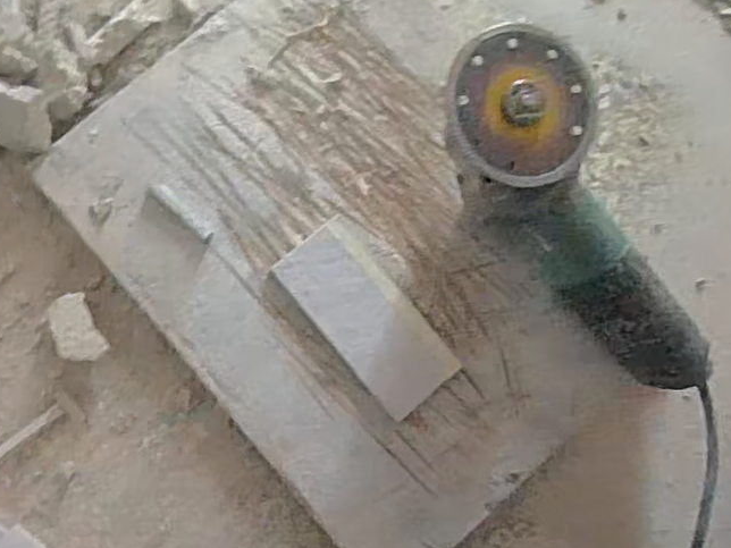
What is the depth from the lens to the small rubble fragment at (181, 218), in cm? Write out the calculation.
Edge pixels: (150, 185), (212, 239)
True size across the line of sight ≈ 6.0 cm
Apparent size = √((212 - 150)² + (239 - 185)²) = 82 px
Focal length ≈ 690 px
Depth = focal length × true size / apparent size = 690 × 6.0 / 82 = 50.5 cm
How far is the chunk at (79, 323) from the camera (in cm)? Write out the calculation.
Edge pixels: (62, 295), (95, 361)
True size across the line of sight ≈ 5.5 cm
Apparent size = √((95 - 62)² + (361 - 295)²) = 74 px
Depth = focal length × true size / apparent size = 690 × 5.5 / 74 = 51.3 cm
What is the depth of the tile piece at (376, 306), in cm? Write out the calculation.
Edge pixels: (302, 240), (429, 397)
True size across the line of sight ≈ 15.1 cm
Apparent size = √((429 - 302)² + (397 - 240)²) = 202 px
Depth = focal length × true size / apparent size = 690 × 15.1 / 202 = 51.6 cm
